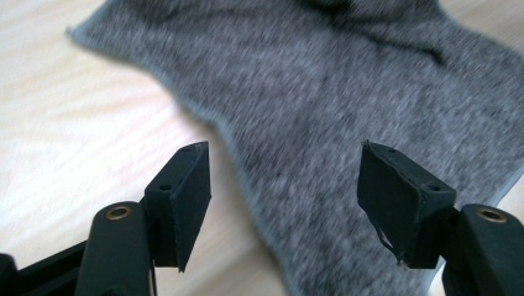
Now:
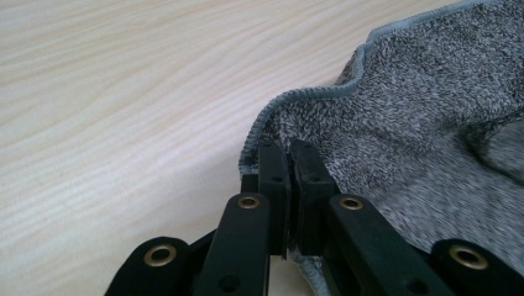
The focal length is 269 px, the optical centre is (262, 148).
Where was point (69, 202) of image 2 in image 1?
out of view
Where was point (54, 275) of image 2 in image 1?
out of view
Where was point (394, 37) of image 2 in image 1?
out of view
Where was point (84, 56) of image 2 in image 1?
out of view
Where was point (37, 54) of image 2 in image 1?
out of view
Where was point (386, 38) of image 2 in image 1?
out of view
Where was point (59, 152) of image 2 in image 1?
out of view
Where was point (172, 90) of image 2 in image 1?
out of view
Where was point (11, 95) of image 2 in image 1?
out of view
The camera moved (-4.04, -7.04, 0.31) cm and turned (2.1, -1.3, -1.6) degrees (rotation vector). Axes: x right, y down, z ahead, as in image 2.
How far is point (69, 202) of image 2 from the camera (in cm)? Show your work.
Same point in image 1: out of view, so can't triangulate
Estimated depth ≈ 15.9 cm
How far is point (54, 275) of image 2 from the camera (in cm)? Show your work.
Same point in image 1: out of view, so can't triangulate
Estimated depth ≈ 14.2 cm
